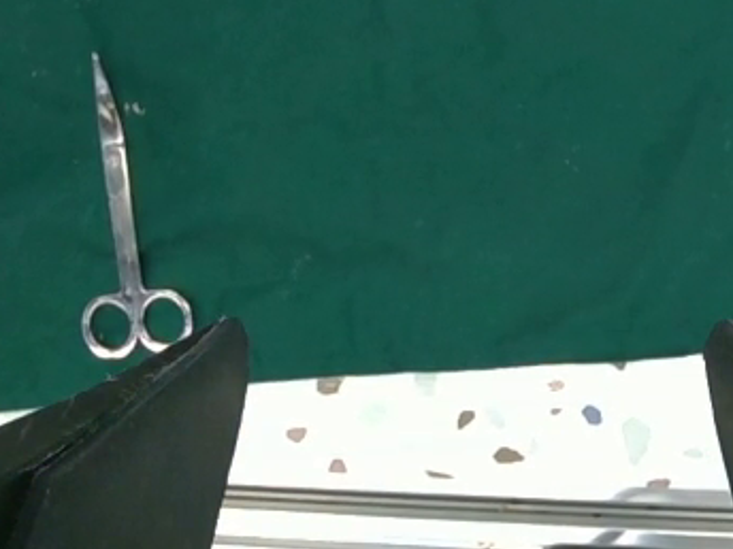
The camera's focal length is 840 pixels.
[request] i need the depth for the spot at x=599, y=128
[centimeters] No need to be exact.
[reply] 34 centimeters
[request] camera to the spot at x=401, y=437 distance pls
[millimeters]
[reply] 382 millimeters
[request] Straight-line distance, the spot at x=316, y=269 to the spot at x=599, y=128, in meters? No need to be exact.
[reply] 0.14 meters
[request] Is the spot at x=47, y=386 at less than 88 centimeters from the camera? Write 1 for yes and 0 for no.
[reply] 1
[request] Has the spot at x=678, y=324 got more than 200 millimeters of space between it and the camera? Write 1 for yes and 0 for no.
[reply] 1
